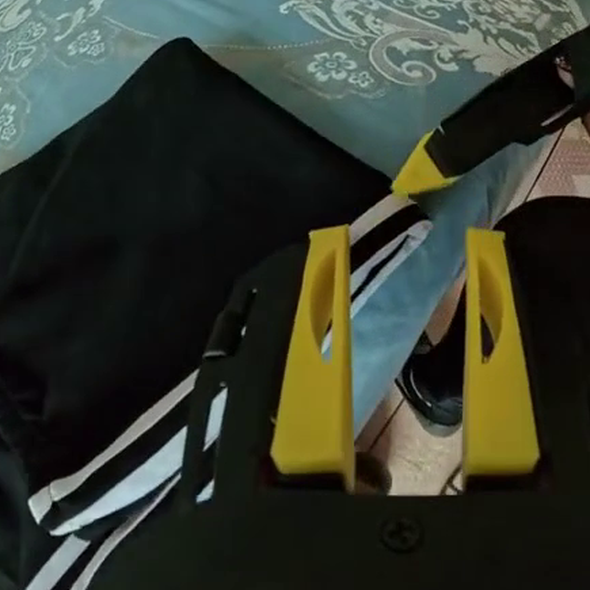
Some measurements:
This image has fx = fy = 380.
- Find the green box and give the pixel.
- Green box not visible
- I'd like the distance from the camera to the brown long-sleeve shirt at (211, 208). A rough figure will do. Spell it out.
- No brown long-sleeve shirt in this image
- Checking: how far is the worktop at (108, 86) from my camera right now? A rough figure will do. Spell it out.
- Not in this picture
